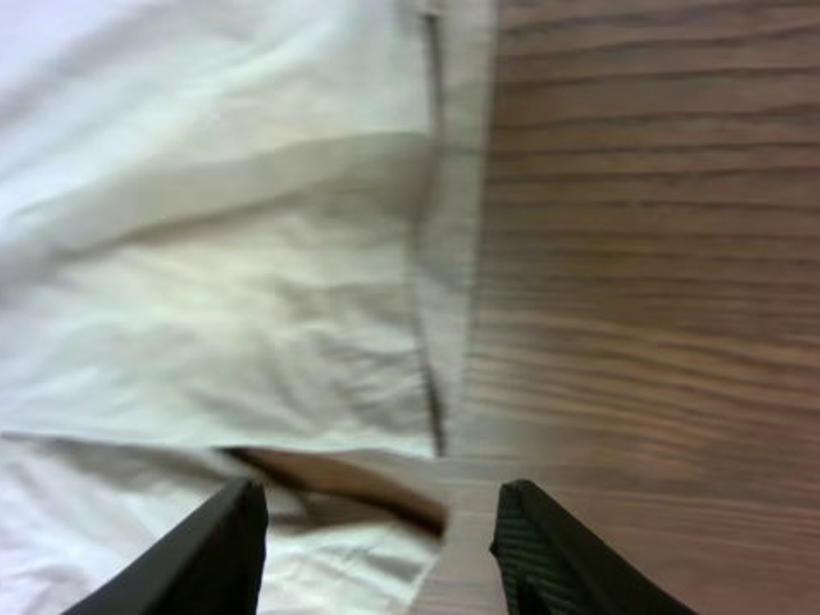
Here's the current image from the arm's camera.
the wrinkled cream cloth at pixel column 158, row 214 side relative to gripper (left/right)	left
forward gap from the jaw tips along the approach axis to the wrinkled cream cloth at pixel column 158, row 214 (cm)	14.4
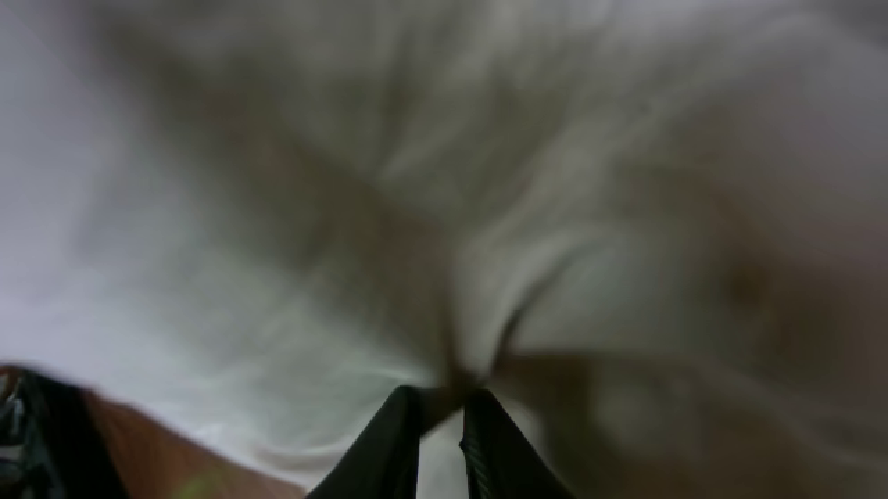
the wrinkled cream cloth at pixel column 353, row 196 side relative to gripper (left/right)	left
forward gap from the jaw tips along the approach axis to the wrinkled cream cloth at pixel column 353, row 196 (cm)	10.7
